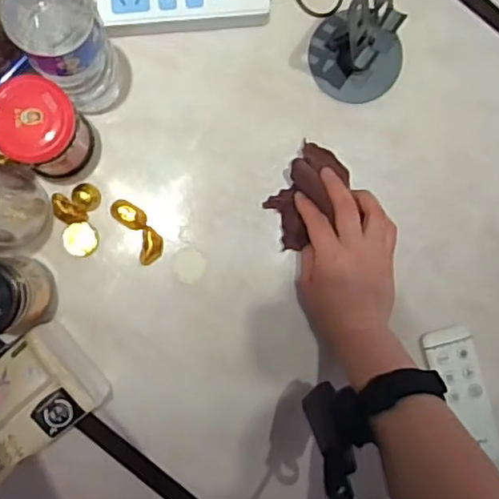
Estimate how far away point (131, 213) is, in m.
0.565
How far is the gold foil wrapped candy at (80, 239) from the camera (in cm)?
58.0
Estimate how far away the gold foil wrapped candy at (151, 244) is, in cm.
57.7
